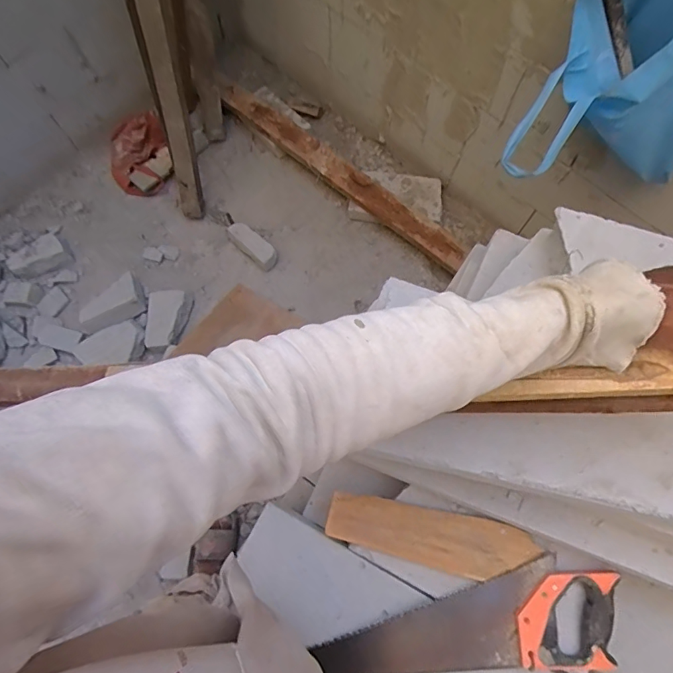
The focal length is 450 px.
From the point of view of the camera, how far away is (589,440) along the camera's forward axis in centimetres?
49.6

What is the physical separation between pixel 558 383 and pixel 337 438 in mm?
196

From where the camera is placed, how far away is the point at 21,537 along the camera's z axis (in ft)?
0.567

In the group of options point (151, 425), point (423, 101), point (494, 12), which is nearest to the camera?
point (151, 425)

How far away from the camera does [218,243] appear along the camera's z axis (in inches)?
66.13

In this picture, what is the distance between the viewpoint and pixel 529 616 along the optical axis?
61.3cm

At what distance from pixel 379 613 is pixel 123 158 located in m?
1.821

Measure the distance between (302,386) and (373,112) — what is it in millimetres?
1708

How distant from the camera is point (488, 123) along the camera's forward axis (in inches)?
52.40

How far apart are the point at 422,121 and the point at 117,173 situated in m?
1.151

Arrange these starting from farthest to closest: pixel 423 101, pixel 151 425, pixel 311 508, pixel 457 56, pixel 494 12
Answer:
pixel 423 101 → pixel 457 56 → pixel 494 12 → pixel 311 508 → pixel 151 425

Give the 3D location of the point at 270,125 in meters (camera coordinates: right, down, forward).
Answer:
(-0.261, -0.831, 1.747)

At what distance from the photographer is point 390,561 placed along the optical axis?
65.9cm

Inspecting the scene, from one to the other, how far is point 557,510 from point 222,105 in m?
1.781

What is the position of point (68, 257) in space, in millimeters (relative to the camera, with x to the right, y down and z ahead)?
(-975, -290, 1628)

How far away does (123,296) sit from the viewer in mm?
1636

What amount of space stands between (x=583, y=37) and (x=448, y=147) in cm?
76.4

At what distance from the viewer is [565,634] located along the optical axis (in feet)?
2.011

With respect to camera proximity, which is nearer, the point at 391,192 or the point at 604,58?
the point at 604,58

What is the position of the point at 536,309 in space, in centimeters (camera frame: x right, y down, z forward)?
(13.1, -1.8, 29.6)

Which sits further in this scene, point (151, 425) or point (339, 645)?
point (339, 645)

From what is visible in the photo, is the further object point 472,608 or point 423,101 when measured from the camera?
point 423,101

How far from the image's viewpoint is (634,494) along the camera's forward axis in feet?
1.553
